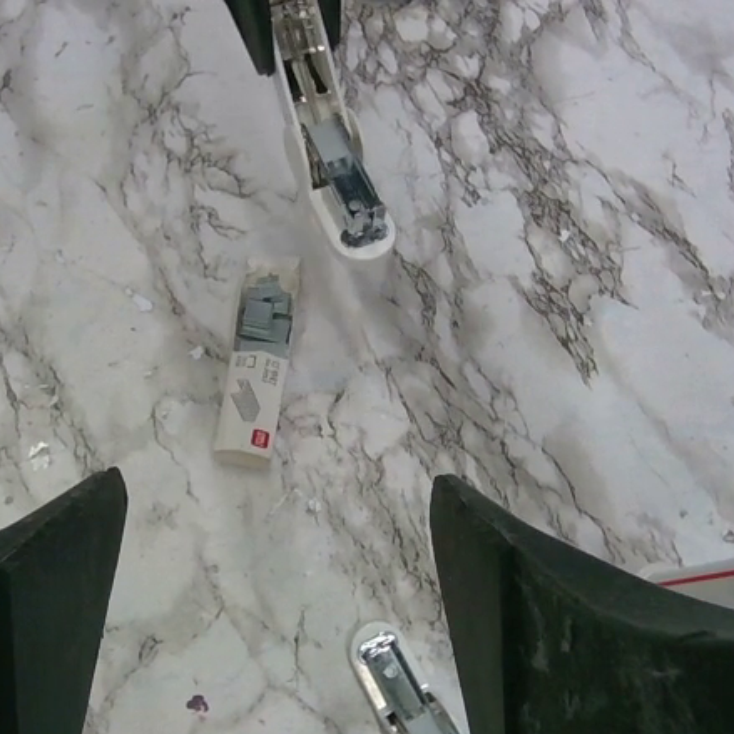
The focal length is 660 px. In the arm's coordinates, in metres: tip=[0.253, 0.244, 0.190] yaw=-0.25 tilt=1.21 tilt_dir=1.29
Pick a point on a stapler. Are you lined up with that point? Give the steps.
Stapler: at (288, 34)
Spot straight below the gripper: (262, 568)
Offset right in the image ≈ 0.006 m
Offset up in the image ≈ 0.189 m
Image right, in the arm's axes = (cos(yaw), sin(yaw)) = (cos(-0.25), sin(-0.25)) = (0.969, -0.247)
Image up, in the arm's axes = (-sin(yaw), cos(yaw)) = (0.247, 0.969)
Move = offset right × image right + offset up × image up = 0.006 × (0.969, -0.247) + 0.189 × (0.247, 0.969) = (0.052, 0.182) m
Goal = tip + move = (0.253, 0.244) + (0.052, 0.182) = (0.305, 0.426) m
Length of the move = √(0.052² + 0.182²) = 0.189 m
Lined up (within 0.02 m)? 0.189 ≥ 0.02, so no
